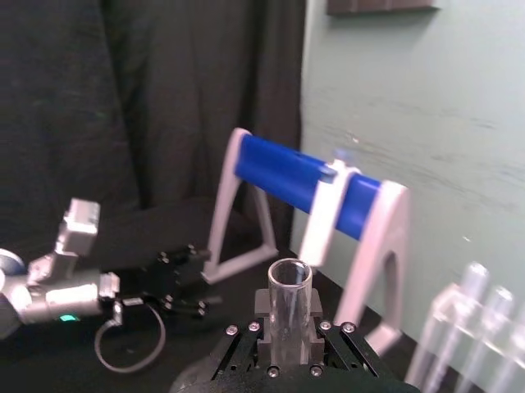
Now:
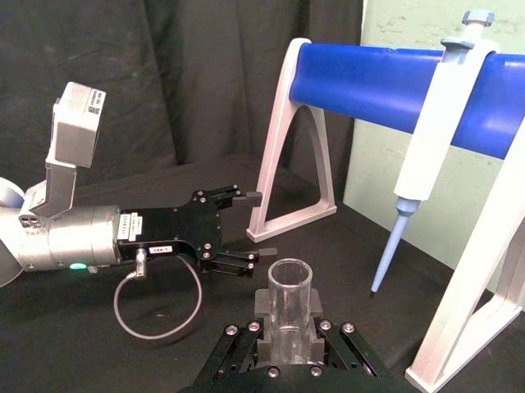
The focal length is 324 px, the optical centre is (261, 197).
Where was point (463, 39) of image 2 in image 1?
[332, 168]
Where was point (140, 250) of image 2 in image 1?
[117, 302]
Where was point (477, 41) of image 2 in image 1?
[340, 170]
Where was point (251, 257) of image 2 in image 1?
[202, 305]
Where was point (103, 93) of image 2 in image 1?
[97, 205]
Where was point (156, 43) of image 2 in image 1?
[124, 108]
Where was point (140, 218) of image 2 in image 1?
[117, 278]
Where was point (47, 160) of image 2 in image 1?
[56, 250]
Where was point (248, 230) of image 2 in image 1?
[203, 274]
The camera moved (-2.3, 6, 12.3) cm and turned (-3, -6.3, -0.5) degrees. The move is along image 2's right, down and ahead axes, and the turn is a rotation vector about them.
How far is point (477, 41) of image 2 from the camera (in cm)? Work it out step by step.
In image 1: (340, 170)
Lens distortion: small
With the camera's turn undone = (340, 170) rotated by (3, 6.3, 0.5) degrees = (380, 152)
Parallax in y = 152 - 41 = 111 px
Pixels from centre = 152 - 197 = -45 px
Depth = (focal length * move down - pixels from centre * move ahead) / parallax = (324 * 6 - (-45) * 12.3) / 111 = (1944 - (-553.5)) / 111 = 2497.5 / 111 = 22.5 cm
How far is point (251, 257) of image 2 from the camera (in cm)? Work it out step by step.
In image 1: (202, 305)
Lens distortion: small
With the camera's turn undone = (202, 305) rotated by (3, 6.3, 0.5) degrees = (238, 285)
Parallax in y = 285 - 257 = 28 px
Pixels from centre = 285 - 197 = 88 px
Depth = (focal length * move down - pixels from centre * move ahead) / parallax = (324 * 6 - 88 * 12.3) / 28 = (1944 - 1082.4) / 28 = 861.6 / 28 = 30.8 cm
